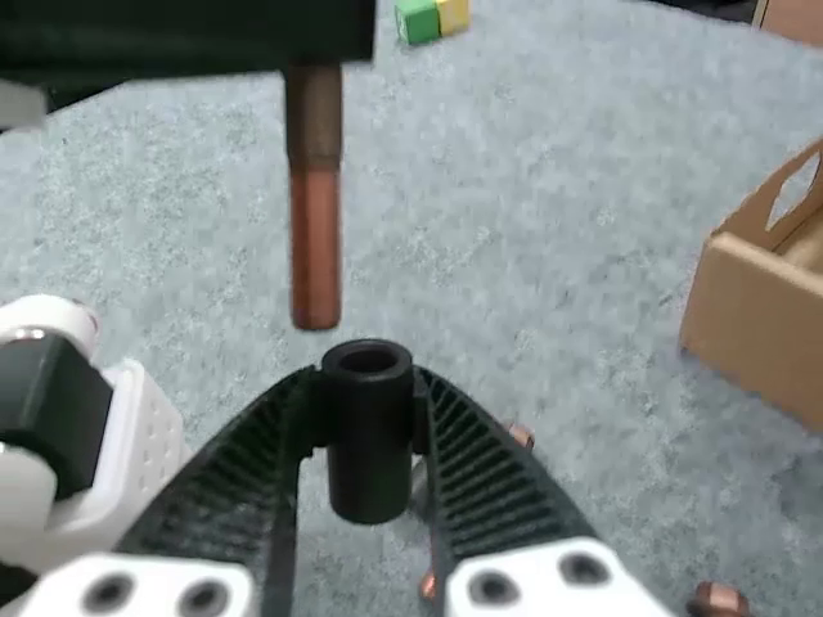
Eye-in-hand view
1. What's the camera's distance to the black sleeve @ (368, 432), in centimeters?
12.4 cm.
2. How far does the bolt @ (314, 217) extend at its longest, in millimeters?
48 mm.
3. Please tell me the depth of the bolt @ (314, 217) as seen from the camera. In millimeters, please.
105 mm.
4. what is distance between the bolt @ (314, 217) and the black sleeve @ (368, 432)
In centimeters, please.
4.7 cm.
